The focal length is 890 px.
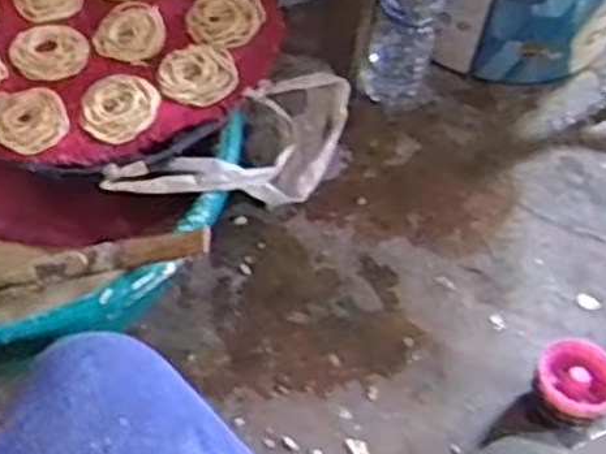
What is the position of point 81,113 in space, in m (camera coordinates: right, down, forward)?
(-0.188, -0.095, 0.738)

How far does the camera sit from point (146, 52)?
78.1 cm

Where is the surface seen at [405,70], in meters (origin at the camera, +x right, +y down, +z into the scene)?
(0.112, -0.174, 1.001)

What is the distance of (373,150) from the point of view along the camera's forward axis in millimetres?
978

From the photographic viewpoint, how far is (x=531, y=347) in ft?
2.82

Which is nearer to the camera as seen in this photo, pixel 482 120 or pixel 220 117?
pixel 220 117

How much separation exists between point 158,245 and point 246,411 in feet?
0.67

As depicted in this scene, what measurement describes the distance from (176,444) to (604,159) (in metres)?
0.64

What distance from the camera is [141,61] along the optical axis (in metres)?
0.78

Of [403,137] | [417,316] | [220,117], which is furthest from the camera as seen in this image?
[403,137]

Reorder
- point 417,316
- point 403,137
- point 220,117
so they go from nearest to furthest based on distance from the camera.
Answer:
point 220,117, point 417,316, point 403,137

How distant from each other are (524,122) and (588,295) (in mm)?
231

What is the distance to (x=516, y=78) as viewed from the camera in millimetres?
1038

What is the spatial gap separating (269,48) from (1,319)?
0.33 meters

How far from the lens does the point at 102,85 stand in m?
0.75

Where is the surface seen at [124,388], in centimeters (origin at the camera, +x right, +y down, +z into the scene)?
(-11.2, 9.9, 56.4)

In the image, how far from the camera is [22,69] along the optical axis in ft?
2.51

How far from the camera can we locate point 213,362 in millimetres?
813

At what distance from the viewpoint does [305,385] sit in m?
0.81

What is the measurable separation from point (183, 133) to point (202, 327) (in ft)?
0.63

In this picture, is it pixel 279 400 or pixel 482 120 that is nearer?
pixel 279 400

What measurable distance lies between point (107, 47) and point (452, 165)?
0.39 m
